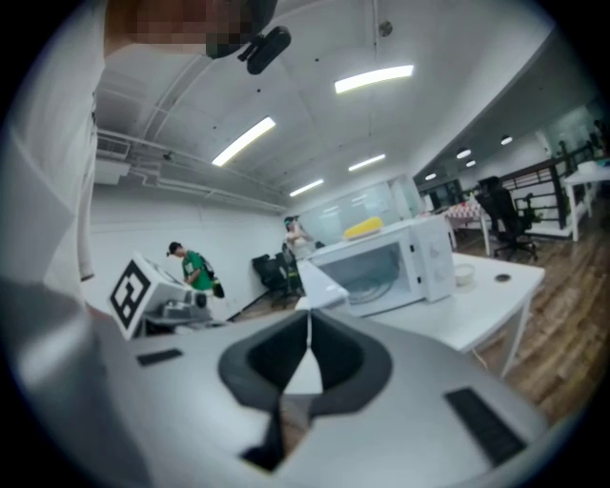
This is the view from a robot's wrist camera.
pixel [181, 315] z distance from camera (cm): 11
pixel [199, 146] depth value (cm): 229
estimated 3D distance, pixel [199, 146] to pixel [246, 129] (cm): 106
camera range to pixel [427, 255] (cm): 33
depth reading for pixel [219, 231] (cm): 325
pixel [410, 196] range from camera (cm): 471
pixel [246, 129] z-depth (cm): 245
distance between pixel [181, 315] and pixel [427, 255] (cm): 51
